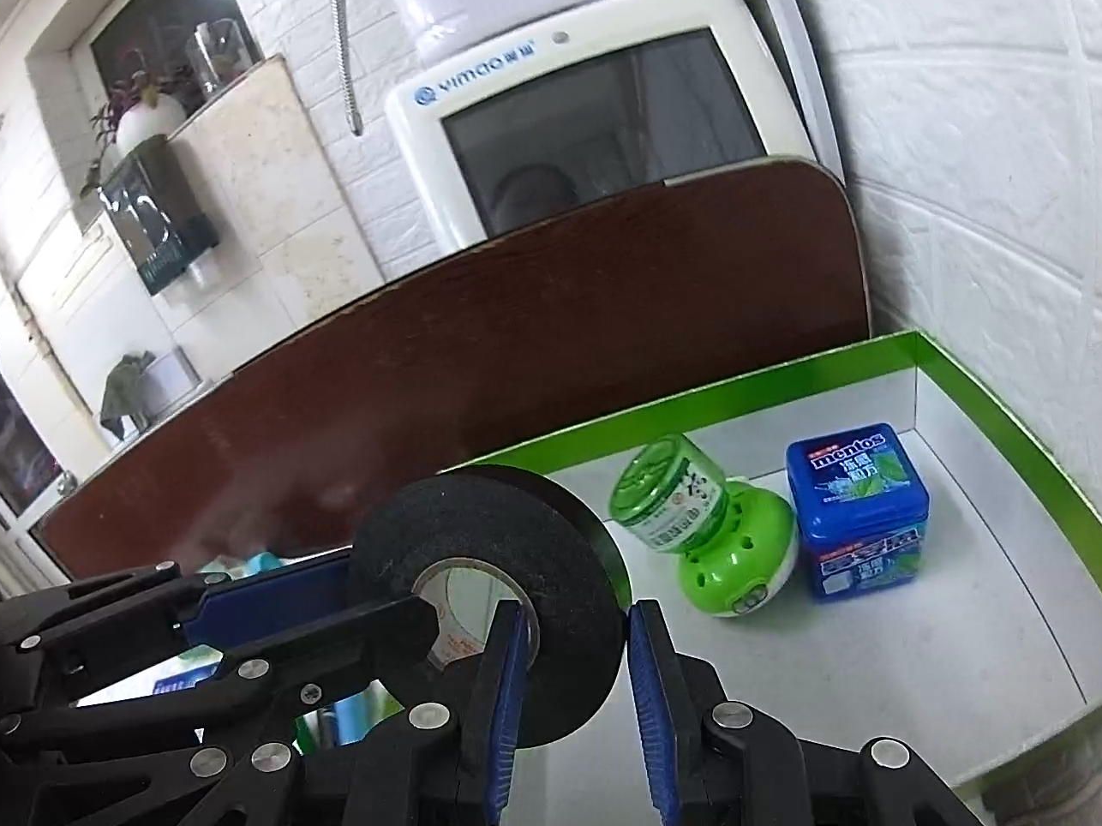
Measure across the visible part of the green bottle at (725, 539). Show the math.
Actual size ≈ 8.0 cm
Edges: (639, 453), (777, 591)
Apparent size = √((777 - 639)² + (591 - 453)²) = 195 px
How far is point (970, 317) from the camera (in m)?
0.177
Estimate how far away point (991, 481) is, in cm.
18.8
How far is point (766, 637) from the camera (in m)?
0.214
